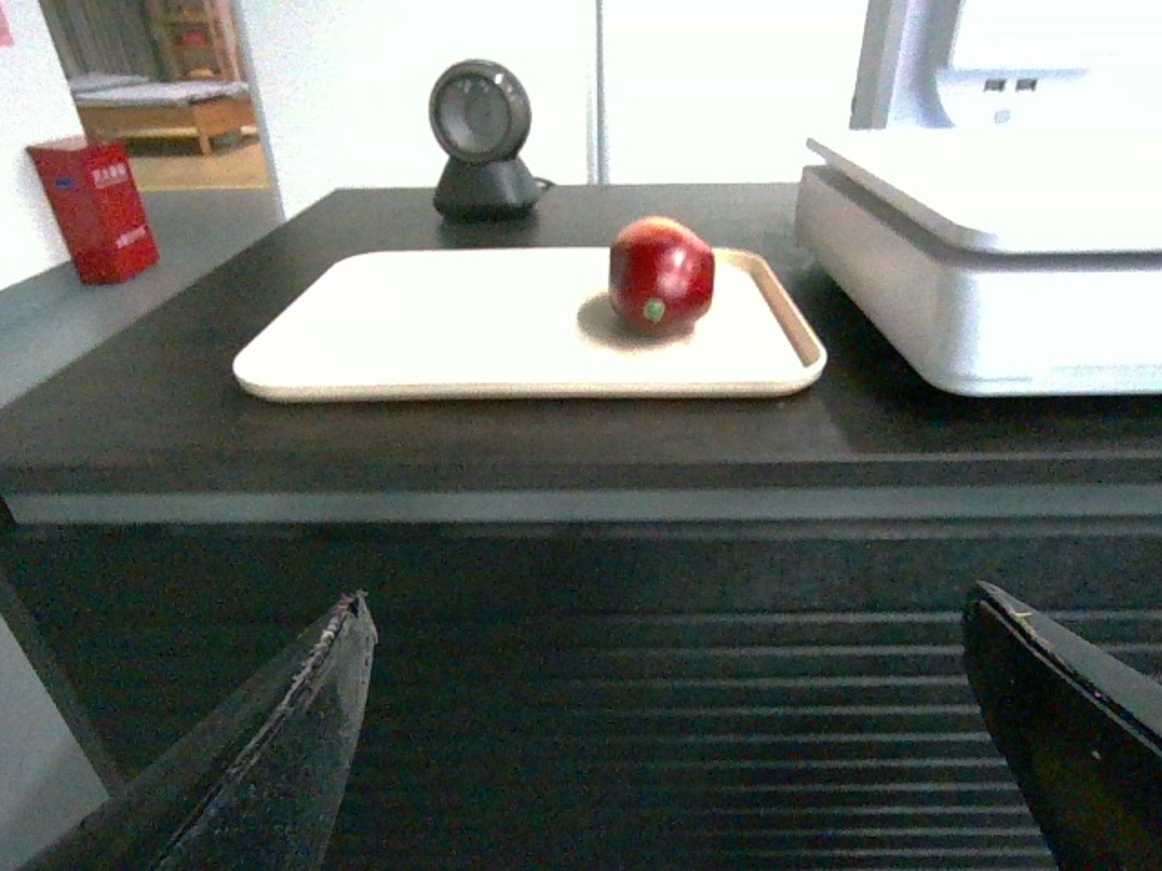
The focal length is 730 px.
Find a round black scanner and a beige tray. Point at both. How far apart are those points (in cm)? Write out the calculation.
Round black scanner: at (483, 164), depth ≈ 67.8 cm
Beige tray: at (527, 327), depth ≈ 44.5 cm
Gap in the image plane ≈ 20.3 cm
Depth gap = 67.8 - 44.5 = 23.3 cm
Total distance = √(gap in the image plane² + depth gap²) = √(20.3² + 23.3²) = 30.9 cm
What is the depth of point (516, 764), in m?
0.388
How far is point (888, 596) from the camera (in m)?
0.338
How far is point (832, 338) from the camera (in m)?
0.422
